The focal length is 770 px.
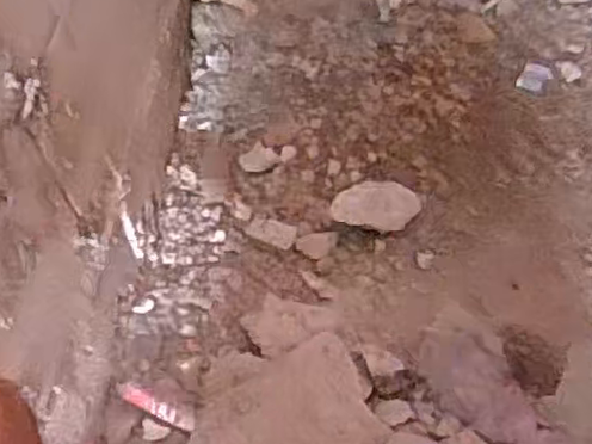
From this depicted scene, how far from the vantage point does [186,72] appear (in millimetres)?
1172

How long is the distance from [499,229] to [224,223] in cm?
36.1

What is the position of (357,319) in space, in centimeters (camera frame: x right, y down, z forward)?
(7.3, 11.2, 90.9)

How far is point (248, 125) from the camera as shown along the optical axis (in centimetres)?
113.3

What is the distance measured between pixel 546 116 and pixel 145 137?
0.570 meters

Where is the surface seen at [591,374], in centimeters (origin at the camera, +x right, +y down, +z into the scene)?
(32.5, 16.6, 84.7)

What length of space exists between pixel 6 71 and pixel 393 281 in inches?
20.55

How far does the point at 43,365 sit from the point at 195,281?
287 mm

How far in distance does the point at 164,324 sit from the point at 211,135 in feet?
0.990

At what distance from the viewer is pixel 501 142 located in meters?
1.071

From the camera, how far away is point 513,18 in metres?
1.188

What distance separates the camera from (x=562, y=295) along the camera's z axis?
0.923 meters

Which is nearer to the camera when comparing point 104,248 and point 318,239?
point 104,248

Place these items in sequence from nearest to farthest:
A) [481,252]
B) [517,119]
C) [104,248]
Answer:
1. [104,248]
2. [481,252]
3. [517,119]

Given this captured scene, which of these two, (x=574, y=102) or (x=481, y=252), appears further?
(x=574, y=102)

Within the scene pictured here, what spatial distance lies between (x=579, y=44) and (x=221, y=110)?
22.07 inches

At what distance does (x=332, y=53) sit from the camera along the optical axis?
3.881 ft

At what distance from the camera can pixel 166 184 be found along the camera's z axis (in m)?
1.063

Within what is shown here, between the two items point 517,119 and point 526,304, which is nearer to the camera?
point 526,304

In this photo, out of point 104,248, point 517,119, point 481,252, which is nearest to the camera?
point 104,248

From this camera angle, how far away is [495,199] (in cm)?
101.6

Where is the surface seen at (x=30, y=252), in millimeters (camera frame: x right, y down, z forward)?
(-233, 25, 694)

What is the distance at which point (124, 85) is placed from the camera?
0.904 meters
